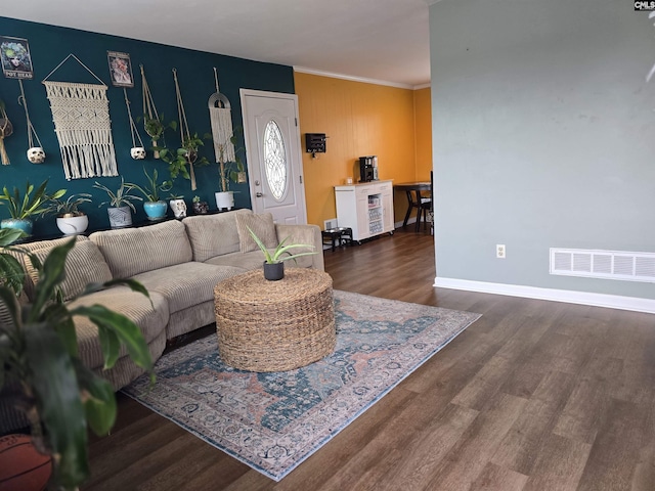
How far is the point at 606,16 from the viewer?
2873 mm

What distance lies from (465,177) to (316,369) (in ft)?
7.02

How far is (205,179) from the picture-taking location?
14.8 feet

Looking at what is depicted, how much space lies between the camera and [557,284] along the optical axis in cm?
337

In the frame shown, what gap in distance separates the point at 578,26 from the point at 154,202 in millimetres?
3586

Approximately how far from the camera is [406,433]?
74.2 inches

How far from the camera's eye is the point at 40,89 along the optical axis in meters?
3.34

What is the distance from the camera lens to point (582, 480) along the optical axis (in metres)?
1.55

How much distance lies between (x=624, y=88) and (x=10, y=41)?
4.33 metres

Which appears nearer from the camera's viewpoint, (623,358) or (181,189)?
(623,358)

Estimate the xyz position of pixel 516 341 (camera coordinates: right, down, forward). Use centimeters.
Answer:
(119, 60, 272)

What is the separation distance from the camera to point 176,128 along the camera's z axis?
423 centimetres

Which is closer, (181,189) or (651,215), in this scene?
(651,215)

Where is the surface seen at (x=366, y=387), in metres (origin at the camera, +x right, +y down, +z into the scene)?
(0.21, 0.74, 2.26)

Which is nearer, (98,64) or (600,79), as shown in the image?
(600,79)

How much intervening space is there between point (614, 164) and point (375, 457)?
261cm

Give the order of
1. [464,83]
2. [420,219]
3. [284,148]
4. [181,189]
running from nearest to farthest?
[464,83] < [181,189] < [284,148] < [420,219]

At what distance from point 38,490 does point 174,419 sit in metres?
0.71

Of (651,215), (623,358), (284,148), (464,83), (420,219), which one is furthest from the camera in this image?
(420,219)

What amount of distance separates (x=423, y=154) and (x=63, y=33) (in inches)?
237

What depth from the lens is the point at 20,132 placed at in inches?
128

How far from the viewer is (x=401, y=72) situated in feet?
20.7

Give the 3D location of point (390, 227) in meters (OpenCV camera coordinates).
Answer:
(1.00, -0.28, 6.85)
